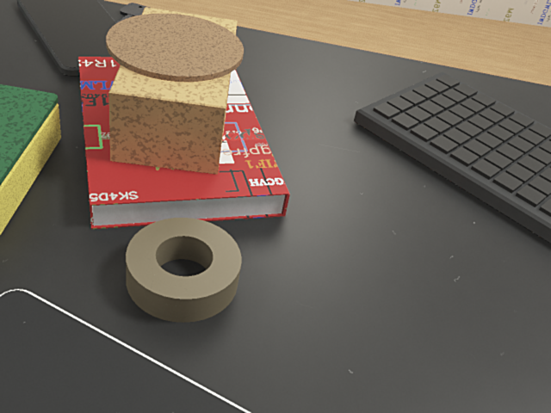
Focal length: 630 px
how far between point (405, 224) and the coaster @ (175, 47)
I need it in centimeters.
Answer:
19.6
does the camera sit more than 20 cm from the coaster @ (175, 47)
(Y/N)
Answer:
Y
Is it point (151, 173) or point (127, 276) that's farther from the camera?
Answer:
point (151, 173)
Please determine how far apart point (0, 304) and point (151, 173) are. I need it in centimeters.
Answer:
12.4
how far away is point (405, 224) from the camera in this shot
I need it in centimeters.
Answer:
43.2
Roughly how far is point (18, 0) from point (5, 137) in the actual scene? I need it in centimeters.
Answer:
26.8
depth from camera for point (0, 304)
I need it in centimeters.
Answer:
32.0
